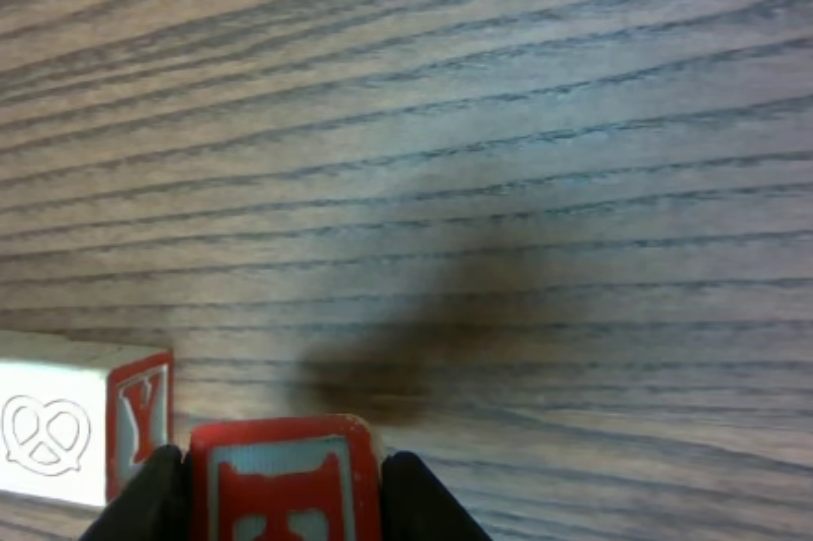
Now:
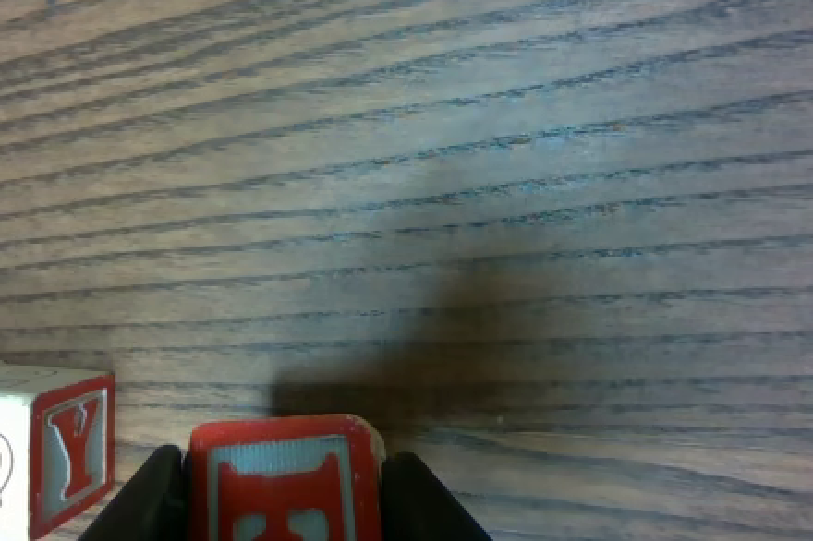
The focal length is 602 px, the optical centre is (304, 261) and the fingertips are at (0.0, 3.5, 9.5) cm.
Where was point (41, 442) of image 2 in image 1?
[115, 413]
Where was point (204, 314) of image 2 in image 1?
[258, 296]
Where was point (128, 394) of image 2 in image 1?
[186, 369]
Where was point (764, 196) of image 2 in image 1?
[801, 191]
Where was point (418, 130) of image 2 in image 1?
[467, 124]
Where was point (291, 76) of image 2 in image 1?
[344, 71]
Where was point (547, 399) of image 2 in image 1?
[585, 379]
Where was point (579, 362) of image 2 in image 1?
[616, 346]
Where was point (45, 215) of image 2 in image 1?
[106, 200]
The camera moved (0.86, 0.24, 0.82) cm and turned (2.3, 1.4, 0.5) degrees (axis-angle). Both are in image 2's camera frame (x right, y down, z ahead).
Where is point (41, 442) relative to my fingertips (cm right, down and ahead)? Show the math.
In image 1: (115, 413)
Lens distortion: small
Without the rotation = (115, 413) rotated by (-2.3, -1.4, -0.5) degrees = (98, 442)
Parallax in x = 98 - 41 = 57 px
Pixels from centre = 98 - 304 = -206 px
Depth = (focal length × move right - pixels from centre × move ahead) / parallax = (602 × 0.86 - (-206) × 0.82) / 57 = (517.72 - (-168.92)) / 57 = 686.64 / 57 = 12.0 cm
Right of the camera = (x - centre x) × depth / focal length = (41 - 304) × 12.0 / 602 = -5.2 cm
Down from the camera = (y - centre y) × depth / focal length = (442 - 261) × 12.0 / 602 = 3.6 cm
From the fingertips = (right, down, depth) - fingertips = (-5.2, 3.6, 12.0) - (0.0, 3.5, 9.5) = (-5.2, 0.1, 2.5) cm
Between the fingers? no
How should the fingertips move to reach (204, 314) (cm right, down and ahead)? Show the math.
In image 1: (258, 296)
Lens distortion: small
Without the rotation = (258, 296) rotated by (-2.3, -1.4, -0.5) degrees = (243, 321)
Parallax in x = 243 - 204 = 39 px
Pixels from centre = 243 - 304 = -61 px
Depth = (focal length × move right - pixels from centre × move ahead) / parallax = (602 × 0.86 - (-61) × 0.82) / 39 = (517.72 - (-50.02)) / 39 = 567.74 / 39 = 14.6 cm
Right of the camera = (x - centre x) × depth / focal length = (204 - 304) × 14.6 / 602 = -2.4 cm
Down from the camera = (y - centre y) × depth / focal length = (314 - 261) × 14.6 / 602 = 1.3 cm
From the fingertips = (right, down, depth) - fingertips = (-2.4, 1.3, 14.6) - (0.0, 3.5, 9.5) = (-2.4, -2.2, 5.1) cm
Between the fingers? no
